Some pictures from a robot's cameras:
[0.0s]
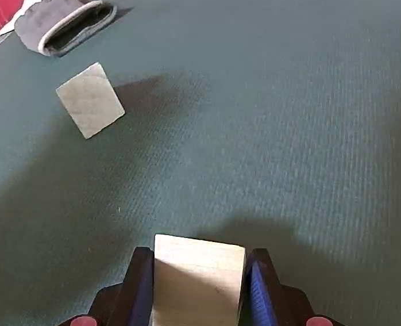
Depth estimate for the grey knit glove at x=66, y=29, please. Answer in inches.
12.5

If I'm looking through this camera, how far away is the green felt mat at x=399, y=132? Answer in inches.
6.1

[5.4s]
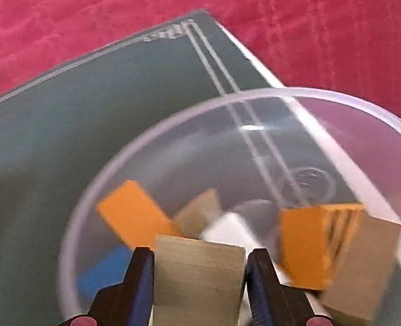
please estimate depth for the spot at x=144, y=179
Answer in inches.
10.3

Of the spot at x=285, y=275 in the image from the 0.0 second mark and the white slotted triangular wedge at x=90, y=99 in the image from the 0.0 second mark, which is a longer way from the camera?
white slotted triangular wedge at x=90, y=99 in the image from the 0.0 second mark

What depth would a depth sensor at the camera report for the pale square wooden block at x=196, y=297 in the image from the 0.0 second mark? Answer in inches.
4.4

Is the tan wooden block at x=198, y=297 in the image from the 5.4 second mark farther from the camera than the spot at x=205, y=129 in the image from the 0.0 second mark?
No

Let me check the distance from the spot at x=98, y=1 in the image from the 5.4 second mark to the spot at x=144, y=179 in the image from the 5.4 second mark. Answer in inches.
17.8

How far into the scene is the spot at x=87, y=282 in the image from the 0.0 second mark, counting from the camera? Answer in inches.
5.7

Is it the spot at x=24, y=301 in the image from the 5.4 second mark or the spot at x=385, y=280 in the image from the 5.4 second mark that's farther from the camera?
spot at x=24, y=301 in the image from the 5.4 second mark

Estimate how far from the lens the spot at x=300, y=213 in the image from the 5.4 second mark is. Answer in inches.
6.9

